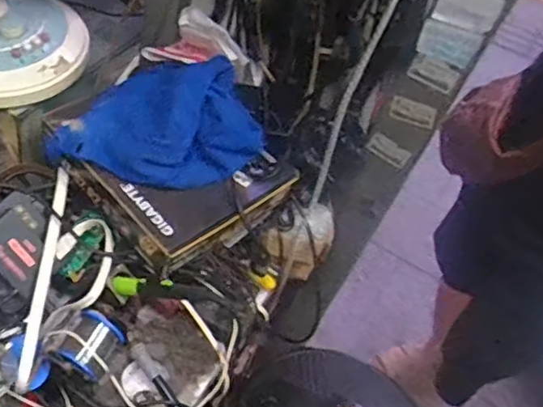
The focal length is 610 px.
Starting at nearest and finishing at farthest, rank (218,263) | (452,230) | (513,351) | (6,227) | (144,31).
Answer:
(6,227)
(218,263)
(144,31)
(452,230)
(513,351)

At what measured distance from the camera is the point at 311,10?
29.19 inches

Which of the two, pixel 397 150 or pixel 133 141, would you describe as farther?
pixel 397 150

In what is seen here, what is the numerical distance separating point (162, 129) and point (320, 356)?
403 mm

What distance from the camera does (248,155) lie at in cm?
78.5

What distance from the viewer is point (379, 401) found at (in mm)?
882

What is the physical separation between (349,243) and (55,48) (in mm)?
547

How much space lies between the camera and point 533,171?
1.28 meters

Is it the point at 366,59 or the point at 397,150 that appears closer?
the point at 366,59

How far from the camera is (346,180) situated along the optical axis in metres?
0.92

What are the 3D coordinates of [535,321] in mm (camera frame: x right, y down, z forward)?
(673, 310, 1848)

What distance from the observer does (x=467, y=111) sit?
4.486 feet

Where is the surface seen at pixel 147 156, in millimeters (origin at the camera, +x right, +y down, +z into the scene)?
(-154, -58, 734)

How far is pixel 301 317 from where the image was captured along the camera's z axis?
1.25 m

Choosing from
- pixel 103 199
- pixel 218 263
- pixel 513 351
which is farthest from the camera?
pixel 513 351

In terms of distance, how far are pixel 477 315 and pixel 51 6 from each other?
4.691ft

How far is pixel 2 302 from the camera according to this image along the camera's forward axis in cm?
70.1

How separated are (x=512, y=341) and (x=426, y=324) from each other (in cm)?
41.9

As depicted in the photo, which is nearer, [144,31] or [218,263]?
[218,263]

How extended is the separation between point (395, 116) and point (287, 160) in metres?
0.14

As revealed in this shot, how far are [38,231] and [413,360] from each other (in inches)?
58.44

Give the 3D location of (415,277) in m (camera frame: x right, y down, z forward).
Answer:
(0.499, 0.266, 2.437)

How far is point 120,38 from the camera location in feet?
3.25
